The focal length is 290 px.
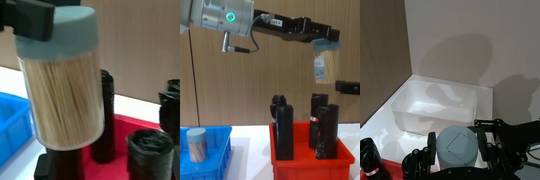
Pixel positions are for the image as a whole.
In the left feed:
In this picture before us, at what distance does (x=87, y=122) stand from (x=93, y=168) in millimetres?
331

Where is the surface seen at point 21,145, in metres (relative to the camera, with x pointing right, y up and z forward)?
(-0.125, -0.101, 0.554)

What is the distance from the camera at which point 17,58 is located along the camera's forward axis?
811mm

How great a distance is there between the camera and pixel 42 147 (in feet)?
1.81

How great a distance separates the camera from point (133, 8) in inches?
22.49

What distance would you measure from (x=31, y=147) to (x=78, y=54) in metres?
0.42

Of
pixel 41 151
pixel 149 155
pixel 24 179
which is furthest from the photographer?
pixel 41 151

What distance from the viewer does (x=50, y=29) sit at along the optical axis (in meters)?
0.14

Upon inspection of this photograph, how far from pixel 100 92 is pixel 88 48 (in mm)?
39

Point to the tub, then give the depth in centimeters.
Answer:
(60, 85), 16.5 centimeters

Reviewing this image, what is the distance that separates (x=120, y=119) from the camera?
1.615ft

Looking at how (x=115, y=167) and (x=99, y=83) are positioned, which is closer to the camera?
(x=99, y=83)

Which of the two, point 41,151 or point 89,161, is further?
point 41,151

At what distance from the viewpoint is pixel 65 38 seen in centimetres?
15.3

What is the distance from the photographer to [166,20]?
1.800 ft

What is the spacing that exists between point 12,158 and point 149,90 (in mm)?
316

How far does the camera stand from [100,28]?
0.63 metres

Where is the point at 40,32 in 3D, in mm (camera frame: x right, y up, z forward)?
(-24, 28, 142)
